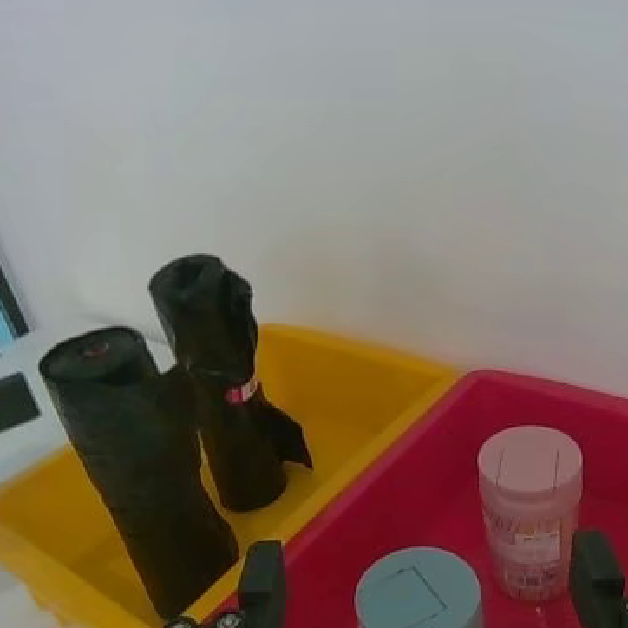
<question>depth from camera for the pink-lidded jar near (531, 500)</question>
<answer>0.31 m</answer>
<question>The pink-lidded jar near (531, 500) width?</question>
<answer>0.05 m</answer>
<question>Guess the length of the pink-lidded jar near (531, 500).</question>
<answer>0.09 m</answer>
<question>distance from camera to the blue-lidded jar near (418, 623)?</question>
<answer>0.25 m</answer>
